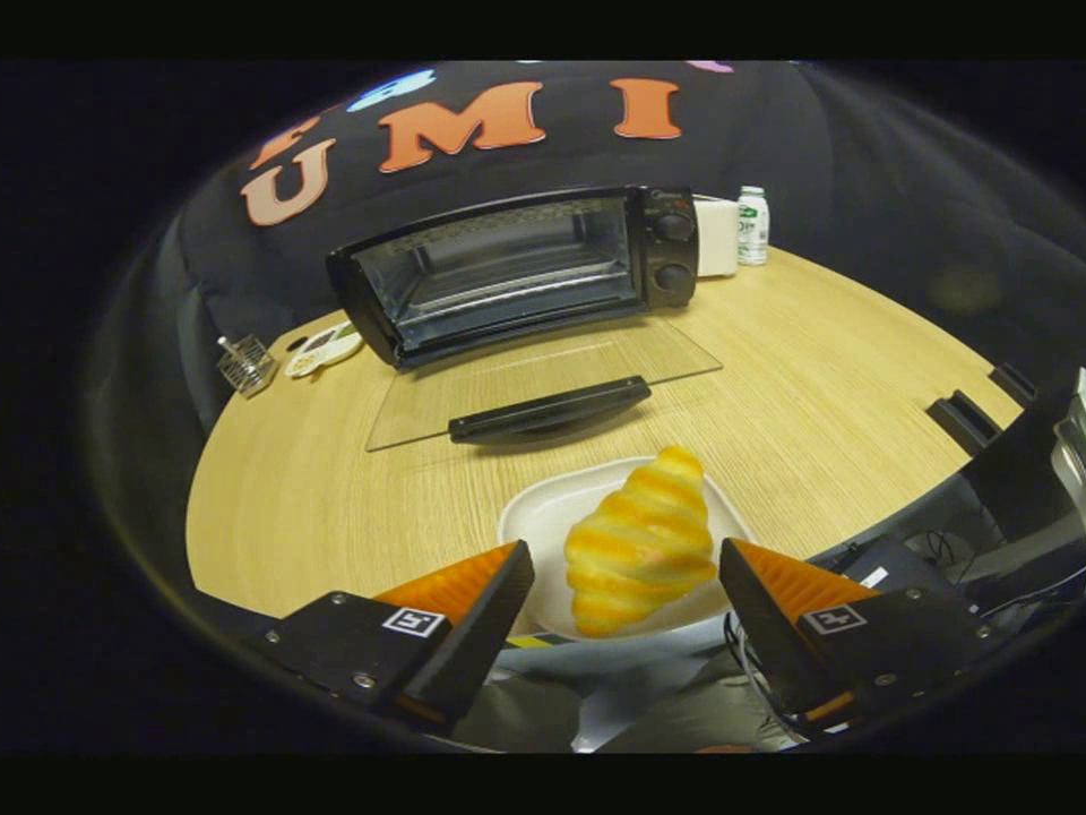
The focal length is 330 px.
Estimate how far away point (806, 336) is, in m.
0.259
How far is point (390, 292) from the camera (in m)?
0.247
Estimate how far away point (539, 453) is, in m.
0.210
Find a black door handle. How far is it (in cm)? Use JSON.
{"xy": [549, 410], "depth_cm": 20.2}
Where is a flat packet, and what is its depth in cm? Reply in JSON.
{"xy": [325, 350], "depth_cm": 33.7}
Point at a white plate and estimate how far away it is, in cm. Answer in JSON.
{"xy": [543, 522], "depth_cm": 17.9}
